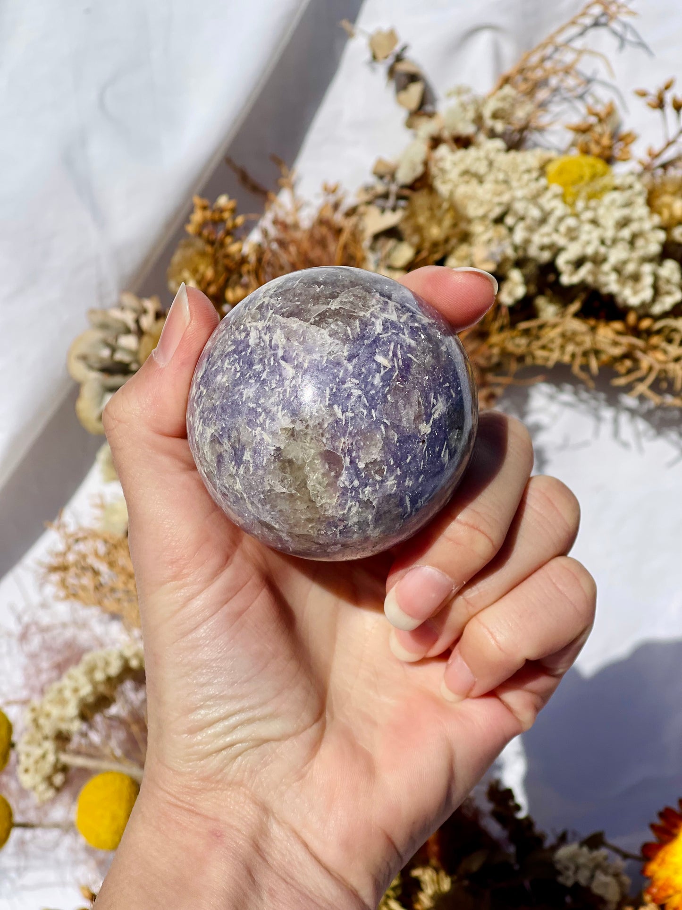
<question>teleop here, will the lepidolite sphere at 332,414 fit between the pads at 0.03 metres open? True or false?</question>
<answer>false</answer>
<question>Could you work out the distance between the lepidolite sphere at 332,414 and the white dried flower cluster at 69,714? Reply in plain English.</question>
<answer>Around 0.144 metres, point to point.</answer>
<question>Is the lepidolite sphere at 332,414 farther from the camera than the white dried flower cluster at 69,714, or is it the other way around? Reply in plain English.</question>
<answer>the white dried flower cluster</answer>
